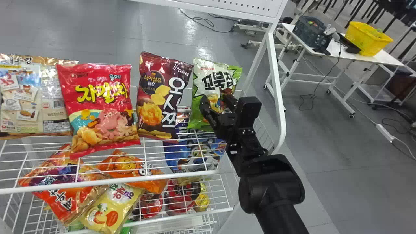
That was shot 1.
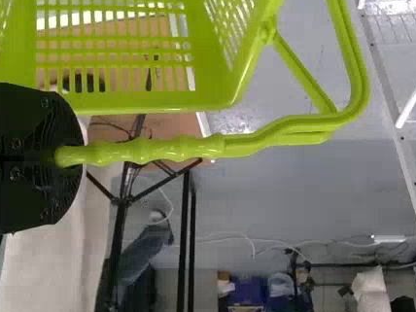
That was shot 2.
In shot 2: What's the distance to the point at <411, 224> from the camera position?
2.47 meters
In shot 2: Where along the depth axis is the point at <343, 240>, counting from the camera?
2.72 meters
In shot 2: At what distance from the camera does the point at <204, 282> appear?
3.48 meters
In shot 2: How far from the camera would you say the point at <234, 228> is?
2.61 meters
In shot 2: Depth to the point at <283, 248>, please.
2.87 meters
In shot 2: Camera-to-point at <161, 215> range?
2.40 meters
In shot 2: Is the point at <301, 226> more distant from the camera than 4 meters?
nope
